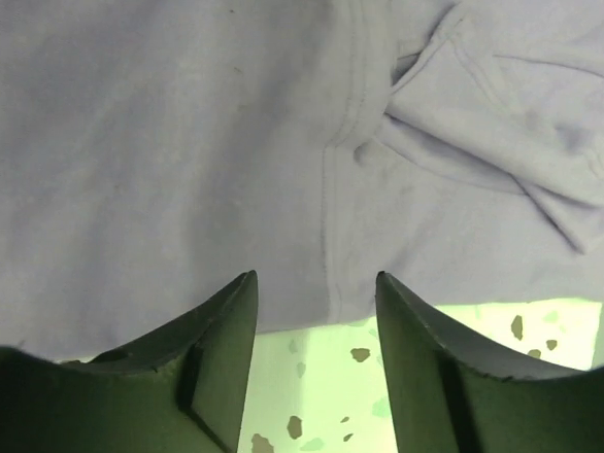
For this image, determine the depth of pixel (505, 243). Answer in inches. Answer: 9.5
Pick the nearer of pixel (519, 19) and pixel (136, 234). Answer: pixel (136, 234)
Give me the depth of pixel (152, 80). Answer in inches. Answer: 6.6
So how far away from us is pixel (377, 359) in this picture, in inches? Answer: 8.9
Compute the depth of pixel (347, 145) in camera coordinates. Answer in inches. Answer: 7.8
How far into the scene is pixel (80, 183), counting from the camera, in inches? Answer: 6.4
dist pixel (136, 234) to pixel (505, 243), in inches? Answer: 8.1
